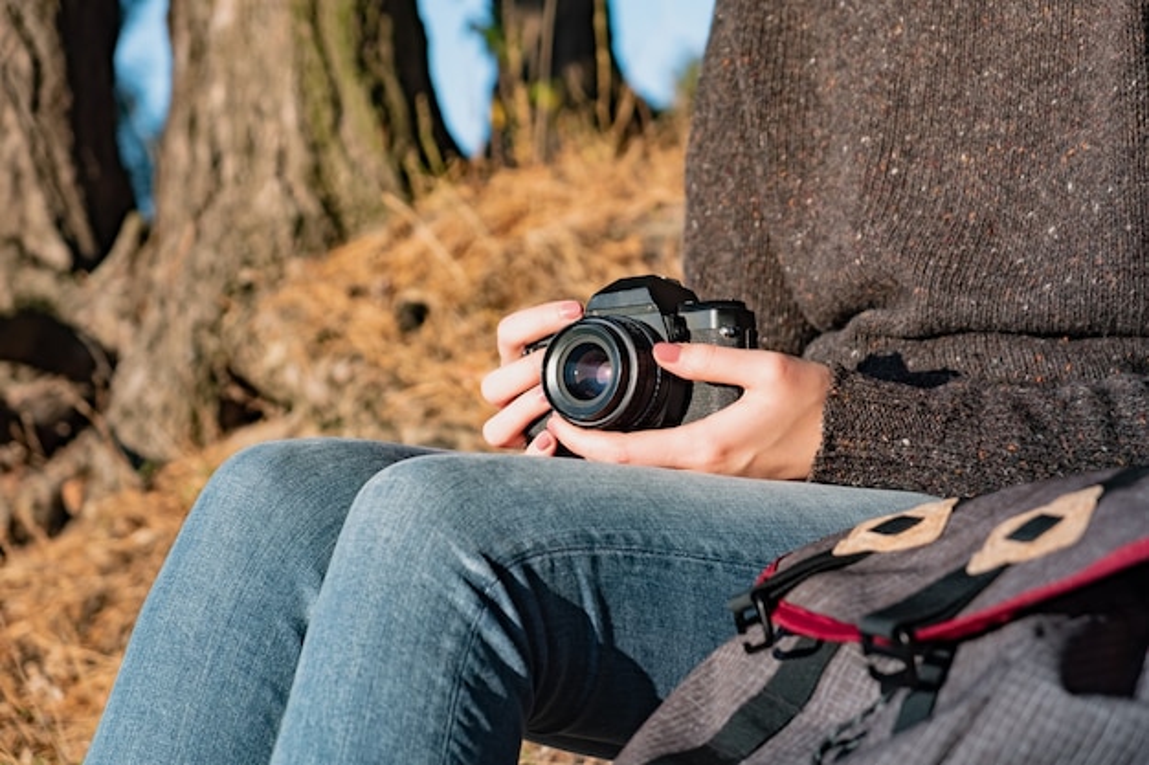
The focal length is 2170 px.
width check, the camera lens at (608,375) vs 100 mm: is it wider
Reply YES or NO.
NO

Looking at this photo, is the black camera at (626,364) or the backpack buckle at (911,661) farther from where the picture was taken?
black camera

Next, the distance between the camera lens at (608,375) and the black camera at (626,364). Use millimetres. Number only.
15

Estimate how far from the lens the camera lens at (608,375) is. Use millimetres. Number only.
1151

